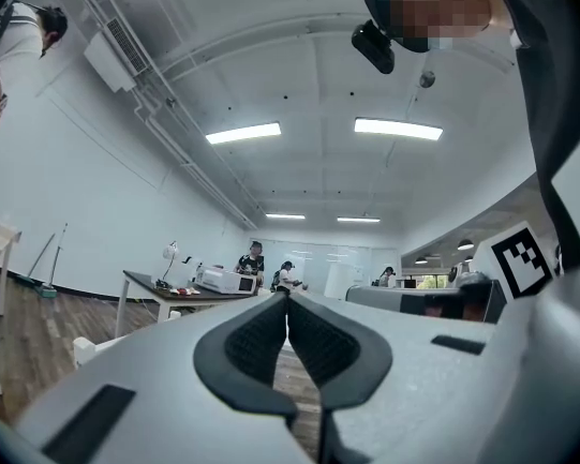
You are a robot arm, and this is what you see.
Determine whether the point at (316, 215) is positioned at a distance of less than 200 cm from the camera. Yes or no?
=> No
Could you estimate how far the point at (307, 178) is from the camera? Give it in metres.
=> Close to 4.209 m.
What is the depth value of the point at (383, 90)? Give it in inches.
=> Somewhere near 66.2 in.
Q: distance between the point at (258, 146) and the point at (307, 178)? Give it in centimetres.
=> About 158.6 cm apart.
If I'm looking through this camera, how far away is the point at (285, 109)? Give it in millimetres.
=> Maybe 2305 mm.
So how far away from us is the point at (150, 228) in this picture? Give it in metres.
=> 2.443 m, roughly.
